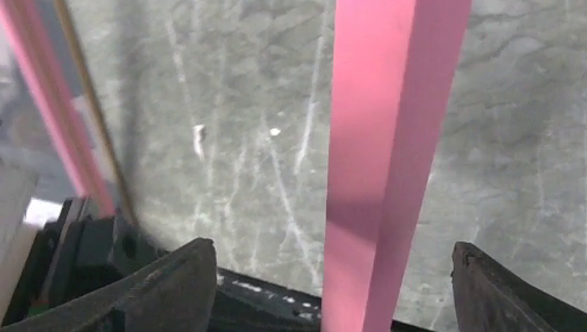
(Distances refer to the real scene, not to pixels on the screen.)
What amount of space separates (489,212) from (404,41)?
0.194 m

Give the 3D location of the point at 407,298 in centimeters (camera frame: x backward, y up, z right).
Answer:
(-34.2, -9.0, 7.8)

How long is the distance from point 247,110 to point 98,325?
294mm

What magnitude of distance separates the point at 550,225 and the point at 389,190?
0.161m

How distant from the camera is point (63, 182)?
0.587 meters

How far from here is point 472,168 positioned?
277mm

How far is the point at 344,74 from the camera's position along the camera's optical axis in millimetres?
131

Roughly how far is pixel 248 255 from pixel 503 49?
273 millimetres

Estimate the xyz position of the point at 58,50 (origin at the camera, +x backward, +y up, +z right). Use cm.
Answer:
(-49.0, 10.3, -20.7)

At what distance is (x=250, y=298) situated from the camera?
1.500 feet

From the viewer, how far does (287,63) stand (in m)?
0.333

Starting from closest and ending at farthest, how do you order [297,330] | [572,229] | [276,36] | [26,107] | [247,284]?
1. [297,330]
2. [572,229]
3. [276,36]
4. [247,284]
5. [26,107]

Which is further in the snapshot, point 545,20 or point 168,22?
point 168,22

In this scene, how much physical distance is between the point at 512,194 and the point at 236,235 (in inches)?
9.45

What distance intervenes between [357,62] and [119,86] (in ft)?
1.230

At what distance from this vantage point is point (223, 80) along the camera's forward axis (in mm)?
377

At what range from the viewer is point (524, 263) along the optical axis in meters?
0.277

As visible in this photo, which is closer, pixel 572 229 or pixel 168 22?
pixel 572 229

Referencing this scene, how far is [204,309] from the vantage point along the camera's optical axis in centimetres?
13.5

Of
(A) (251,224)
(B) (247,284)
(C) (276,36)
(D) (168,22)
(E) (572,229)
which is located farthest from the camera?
(B) (247,284)

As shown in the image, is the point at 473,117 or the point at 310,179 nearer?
the point at 473,117

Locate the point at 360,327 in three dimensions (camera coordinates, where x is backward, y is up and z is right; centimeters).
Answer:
(-18.4, -5.9, 2.4)

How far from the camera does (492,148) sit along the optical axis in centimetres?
26.5
